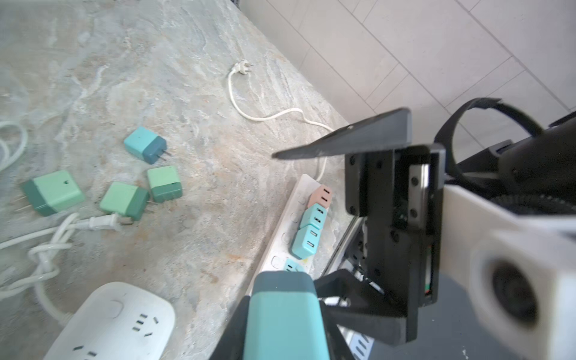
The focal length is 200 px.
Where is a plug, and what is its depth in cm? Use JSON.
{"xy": [145, 144], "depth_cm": 32.1}
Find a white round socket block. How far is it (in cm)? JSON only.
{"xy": [121, 325], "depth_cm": 22.3}
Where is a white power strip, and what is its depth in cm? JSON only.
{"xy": [277, 254], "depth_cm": 32.8}
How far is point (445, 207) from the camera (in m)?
0.127
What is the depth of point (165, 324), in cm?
23.8
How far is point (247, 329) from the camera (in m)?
0.070
